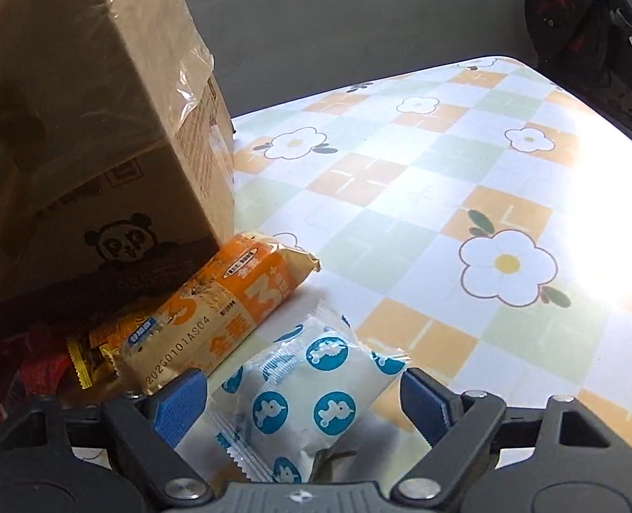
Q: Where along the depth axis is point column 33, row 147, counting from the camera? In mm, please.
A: 160 millimetres
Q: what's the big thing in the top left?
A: a brown cardboard box
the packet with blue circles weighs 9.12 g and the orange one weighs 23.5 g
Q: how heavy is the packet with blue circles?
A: 9.12 g
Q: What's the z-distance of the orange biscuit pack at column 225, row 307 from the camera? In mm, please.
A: 192 millimetres
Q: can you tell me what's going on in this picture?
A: a gripper is reaching toward a small wrapped packet on a table with a checked flower-print cover, with other wrapped packets and a cardboard box on the left.
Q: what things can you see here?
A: cardboard box, wrapped packets, flowery tablecloth, gripper jaws
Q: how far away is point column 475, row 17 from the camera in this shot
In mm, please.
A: 1345 millimetres
